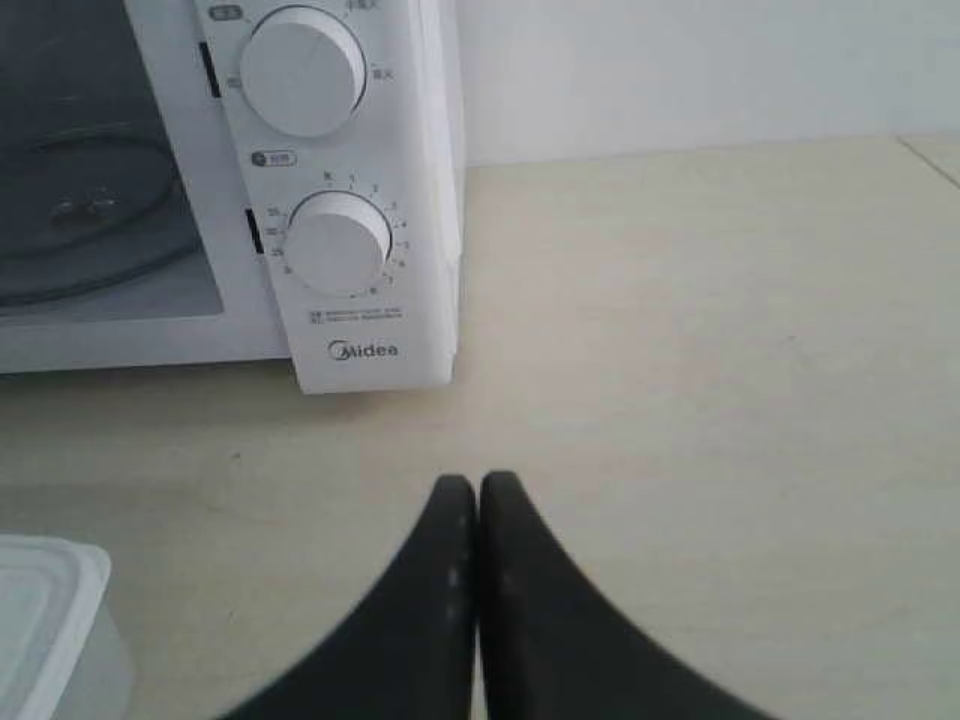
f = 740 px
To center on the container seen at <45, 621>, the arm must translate left.
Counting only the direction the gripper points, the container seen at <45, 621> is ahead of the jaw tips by 96mm.
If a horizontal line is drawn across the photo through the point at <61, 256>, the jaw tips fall below it.
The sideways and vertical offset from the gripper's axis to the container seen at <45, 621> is 140mm left and 104mm down.
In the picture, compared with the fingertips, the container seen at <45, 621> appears lower.
